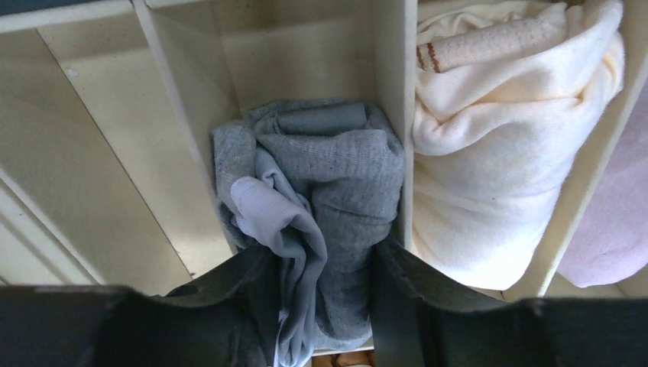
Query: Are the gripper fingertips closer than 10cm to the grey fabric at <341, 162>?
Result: Yes
